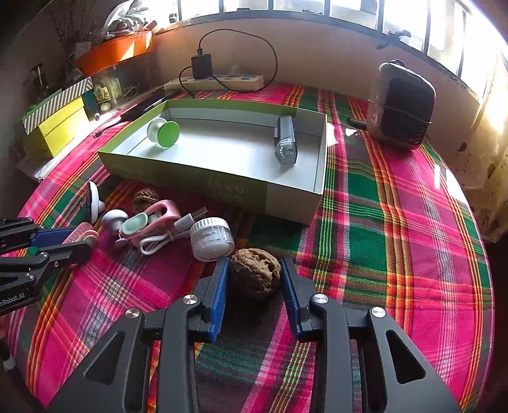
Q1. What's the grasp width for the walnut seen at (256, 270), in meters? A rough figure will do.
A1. About 0.03m

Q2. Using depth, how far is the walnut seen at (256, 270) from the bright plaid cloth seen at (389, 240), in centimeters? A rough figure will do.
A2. About 12cm

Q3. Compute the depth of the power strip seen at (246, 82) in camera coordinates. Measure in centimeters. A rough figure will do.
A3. About 36cm

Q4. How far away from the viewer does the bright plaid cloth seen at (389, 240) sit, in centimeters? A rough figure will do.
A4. About 14cm

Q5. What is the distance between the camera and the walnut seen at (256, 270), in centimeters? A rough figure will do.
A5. About 10cm

